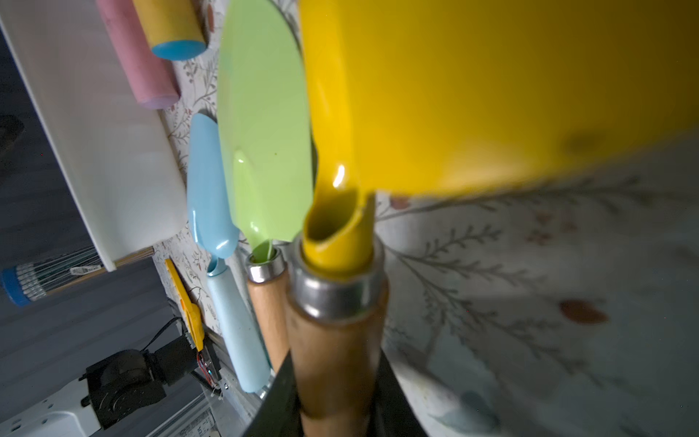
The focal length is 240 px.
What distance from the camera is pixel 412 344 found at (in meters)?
0.092

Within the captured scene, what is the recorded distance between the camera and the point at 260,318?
12.8cm

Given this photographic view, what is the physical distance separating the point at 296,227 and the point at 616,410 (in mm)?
99

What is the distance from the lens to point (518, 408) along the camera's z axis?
0.234 ft

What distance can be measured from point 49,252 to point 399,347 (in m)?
0.804

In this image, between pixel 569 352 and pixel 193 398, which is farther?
pixel 193 398

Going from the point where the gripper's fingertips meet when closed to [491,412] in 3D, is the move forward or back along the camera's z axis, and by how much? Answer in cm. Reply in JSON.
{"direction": "back", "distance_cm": 1.8}

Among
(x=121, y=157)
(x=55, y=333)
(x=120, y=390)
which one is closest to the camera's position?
(x=121, y=157)

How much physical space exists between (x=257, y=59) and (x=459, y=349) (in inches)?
4.79

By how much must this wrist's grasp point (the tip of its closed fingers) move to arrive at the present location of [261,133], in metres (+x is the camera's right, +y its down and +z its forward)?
(-0.032, -0.082, 0.005)

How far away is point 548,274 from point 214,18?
159mm

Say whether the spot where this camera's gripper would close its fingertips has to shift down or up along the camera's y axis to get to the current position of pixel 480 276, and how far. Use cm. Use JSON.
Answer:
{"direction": "up", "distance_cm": 3.5}

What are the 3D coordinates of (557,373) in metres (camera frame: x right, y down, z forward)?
(0.055, 0.037, 0.061)

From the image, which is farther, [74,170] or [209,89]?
[74,170]

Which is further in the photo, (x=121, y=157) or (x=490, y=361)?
(x=121, y=157)

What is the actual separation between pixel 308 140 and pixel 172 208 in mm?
184

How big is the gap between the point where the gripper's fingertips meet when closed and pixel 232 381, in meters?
0.342

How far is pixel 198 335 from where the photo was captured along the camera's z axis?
0.371 meters

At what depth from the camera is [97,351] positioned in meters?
0.582

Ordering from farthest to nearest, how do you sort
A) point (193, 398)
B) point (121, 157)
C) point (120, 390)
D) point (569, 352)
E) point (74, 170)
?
point (193, 398), point (120, 390), point (121, 157), point (74, 170), point (569, 352)

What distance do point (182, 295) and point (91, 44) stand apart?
30.2cm

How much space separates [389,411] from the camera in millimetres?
62

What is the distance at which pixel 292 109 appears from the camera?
0.091 meters

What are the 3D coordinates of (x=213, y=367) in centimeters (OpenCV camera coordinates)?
(-19.9, 22.8, 39.1)

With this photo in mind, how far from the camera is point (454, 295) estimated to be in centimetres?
7.4

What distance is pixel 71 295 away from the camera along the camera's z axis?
22.00 inches

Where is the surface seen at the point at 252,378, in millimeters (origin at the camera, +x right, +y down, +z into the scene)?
(-70, 125, 200)
